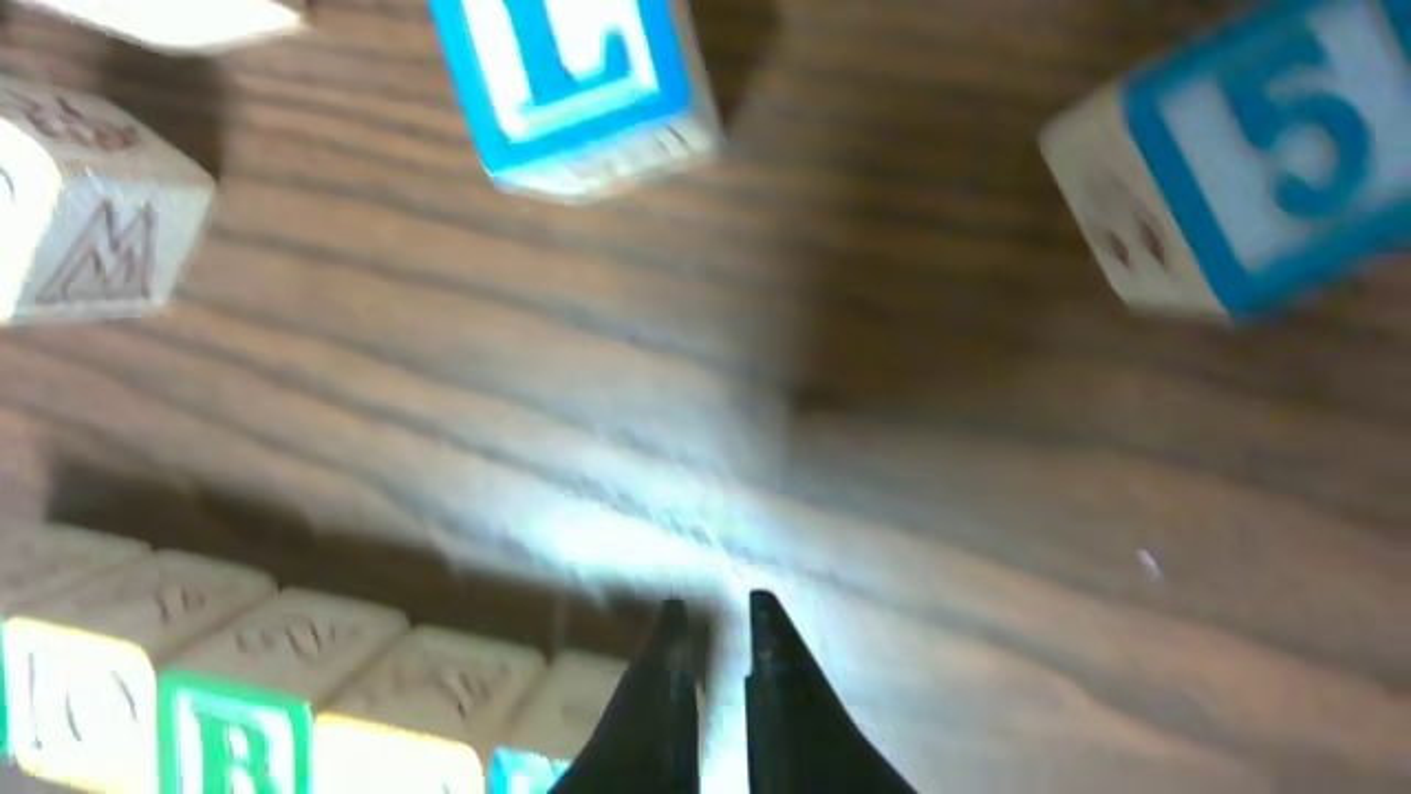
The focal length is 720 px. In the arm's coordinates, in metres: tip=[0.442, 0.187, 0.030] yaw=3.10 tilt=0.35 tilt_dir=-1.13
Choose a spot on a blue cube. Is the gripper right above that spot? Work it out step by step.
Blue cube: pixel (1231, 157)
Where the gripper would land: (732, 559)
Gap right in the image ≈ 0.060 m
Gap up in the image ≈ 0.063 m
Image right, in the arm's axes = (cos(yaw), sin(yaw)) = (cos(3.10), sin(3.10)) = (-0.999, 0.042)
Image up, in the arm's axes = (-sin(yaw), cos(yaw)) = (-0.042, -0.999)
Move = gap right * image right + gap up * image up = 0.060 * (-0.999, 0.042) + 0.063 * (-0.042, -0.999) = (-0.063, -0.060) m
New position = tip + move = (0.442, 0.187) + (-0.063, -0.060) = (0.379, 0.127) m
Distance to move = sqrt((-0.063)^2 + (-0.060)^2) = 0.087 m
Lined up (within 0.02 m)? 0.087 >= 0.02, so no
